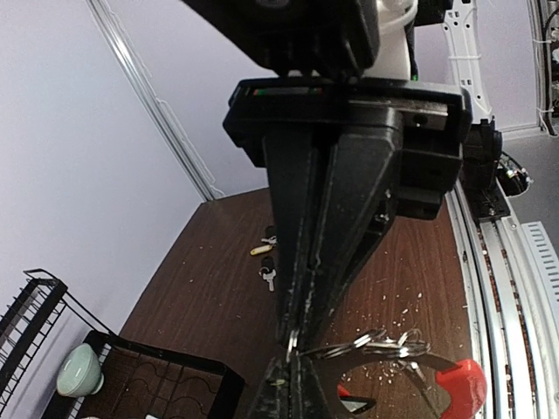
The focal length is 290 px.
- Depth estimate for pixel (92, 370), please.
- 408 mm
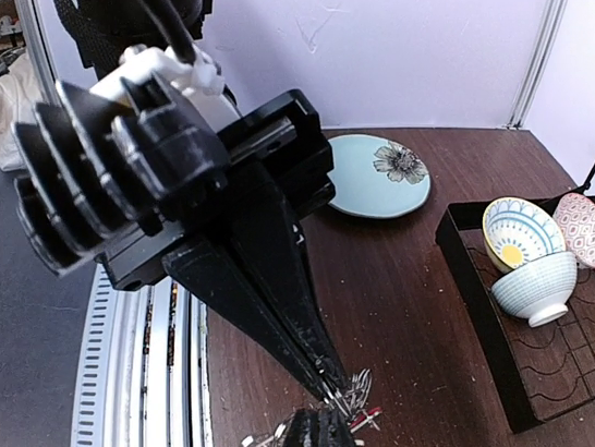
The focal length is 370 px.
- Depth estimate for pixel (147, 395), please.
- 338 mm
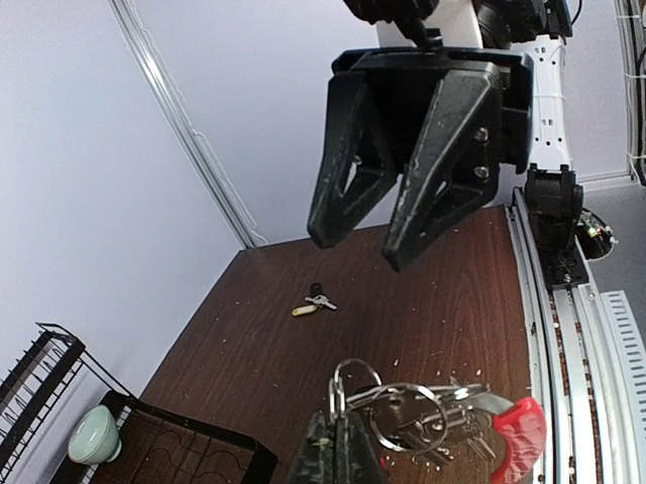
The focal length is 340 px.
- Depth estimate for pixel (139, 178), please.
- 687 mm
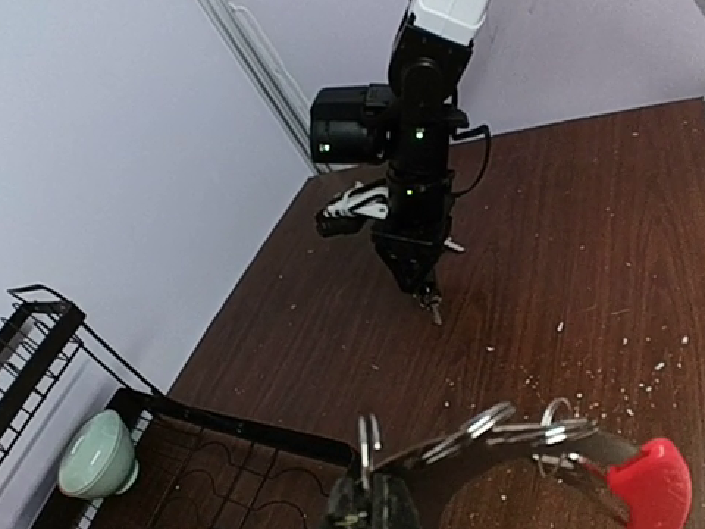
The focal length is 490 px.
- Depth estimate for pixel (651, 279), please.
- 398 mm
